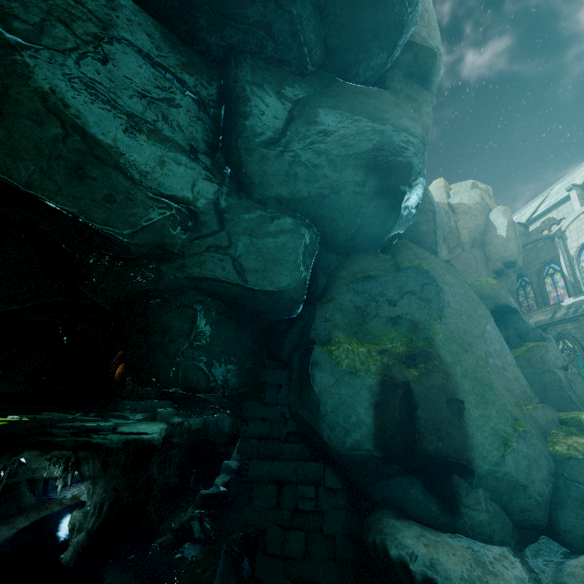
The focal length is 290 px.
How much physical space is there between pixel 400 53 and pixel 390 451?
30.6 feet

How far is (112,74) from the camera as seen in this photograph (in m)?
4.81

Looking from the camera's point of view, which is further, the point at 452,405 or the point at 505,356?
the point at 505,356

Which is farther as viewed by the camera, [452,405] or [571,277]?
[571,277]

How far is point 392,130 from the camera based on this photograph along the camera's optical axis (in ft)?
19.6

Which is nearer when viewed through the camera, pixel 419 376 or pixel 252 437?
pixel 419 376

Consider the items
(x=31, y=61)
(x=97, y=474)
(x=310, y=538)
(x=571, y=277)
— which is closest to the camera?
(x=31, y=61)

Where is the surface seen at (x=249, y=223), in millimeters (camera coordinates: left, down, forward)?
(892, -1449, 6141)

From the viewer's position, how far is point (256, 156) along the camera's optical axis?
5910 millimetres

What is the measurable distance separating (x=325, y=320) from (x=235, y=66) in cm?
554

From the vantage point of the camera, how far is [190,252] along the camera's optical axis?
5742mm

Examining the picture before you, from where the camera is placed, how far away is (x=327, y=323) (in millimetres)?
6234

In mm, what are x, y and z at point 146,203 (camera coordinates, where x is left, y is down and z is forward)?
(2512, -1535, 5039)

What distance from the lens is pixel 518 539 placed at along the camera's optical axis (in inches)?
165

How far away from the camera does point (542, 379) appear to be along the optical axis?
23.2 ft

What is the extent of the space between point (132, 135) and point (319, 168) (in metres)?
3.40

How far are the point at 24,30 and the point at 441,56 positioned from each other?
9580mm

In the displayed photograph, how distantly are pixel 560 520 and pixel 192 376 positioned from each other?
21.7 ft

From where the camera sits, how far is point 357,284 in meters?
7.03

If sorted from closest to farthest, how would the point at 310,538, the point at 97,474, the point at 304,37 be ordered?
the point at 304,37 < the point at 310,538 < the point at 97,474

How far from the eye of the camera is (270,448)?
7289 mm

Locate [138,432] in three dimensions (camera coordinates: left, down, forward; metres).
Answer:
(10.65, 9.76, 20.22)

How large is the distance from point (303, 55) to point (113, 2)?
135 inches
